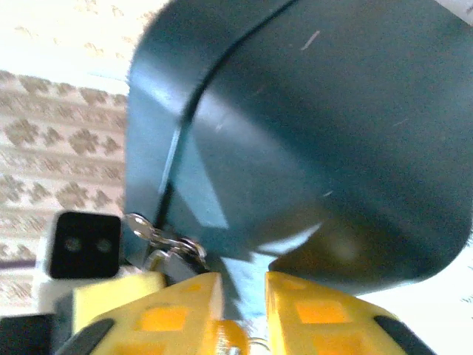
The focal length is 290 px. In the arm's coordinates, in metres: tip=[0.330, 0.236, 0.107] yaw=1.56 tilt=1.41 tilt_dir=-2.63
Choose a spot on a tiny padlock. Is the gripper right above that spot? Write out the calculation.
Tiny padlock: at (176, 257)
Going straight down, the gripper lands at: (454, 299)
Gap right in the image ≈ -0.015 m
Gap up in the image ≈ 0.013 m
Image right, in the arm's axes = (cos(yaw), sin(yaw)) = (cos(1.56), sin(1.56)) = (0.011, 1.000)
Image up, in the arm's axes = (-sin(yaw), cos(yaw)) = (-1.000, 0.011)
Move = gap right * image right + gap up * image up = -0.015 * (0.011, 1.000) + 0.013 * (-1.000, 0.011) = (-0.013, -0.015) m
Goal = tip + move = (0.330, 0.236) + (-0.013, -0.015) = (0.317, 0.221) m
Length of the move = sqrt((-0.013)^2 + (-0.015)^2) = 0.01985 m
Lined up (within 0.02 m)? 0.01985 < 0.02, so yes
